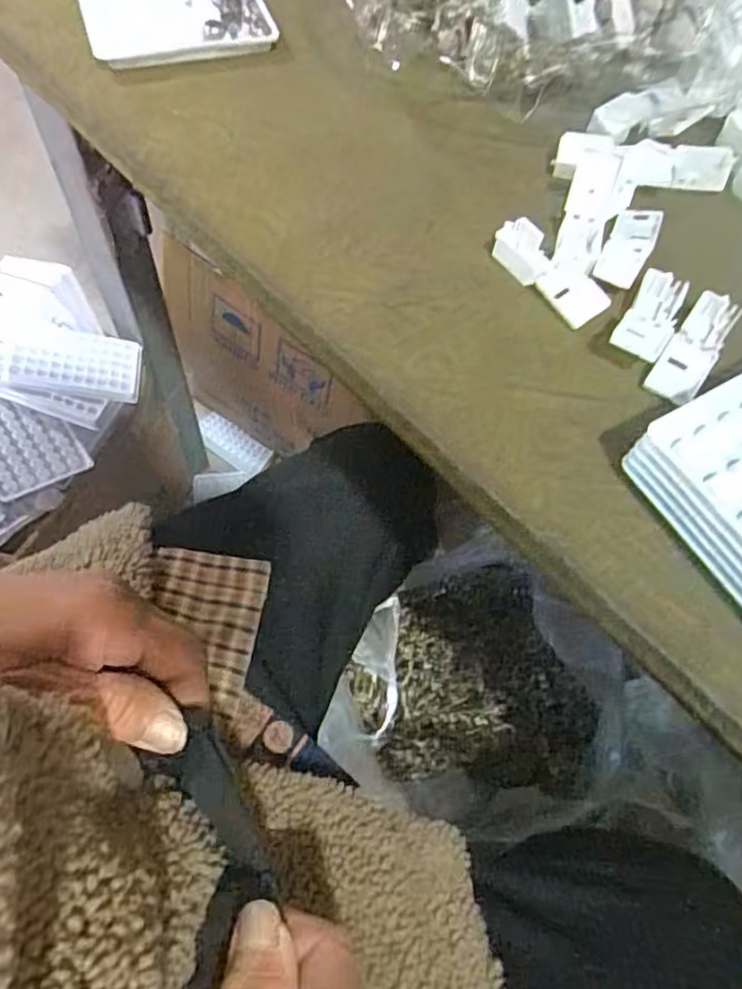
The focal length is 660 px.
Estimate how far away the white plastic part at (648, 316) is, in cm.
27.5
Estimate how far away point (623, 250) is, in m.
0.294
